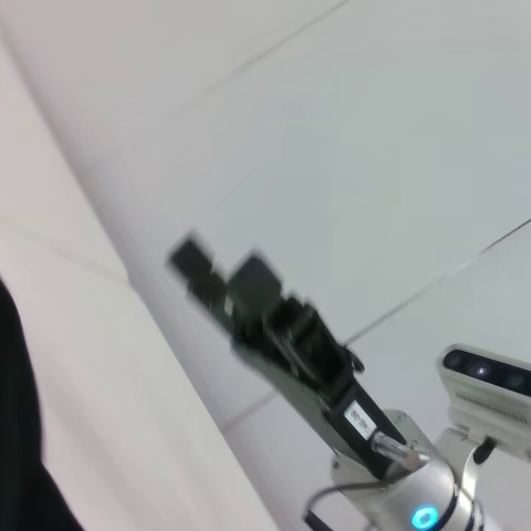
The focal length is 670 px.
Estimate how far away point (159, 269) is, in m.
0.818
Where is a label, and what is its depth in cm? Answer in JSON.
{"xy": [357, 417], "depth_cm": 40.5}
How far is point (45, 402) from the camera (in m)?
0.429
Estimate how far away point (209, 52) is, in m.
0.841
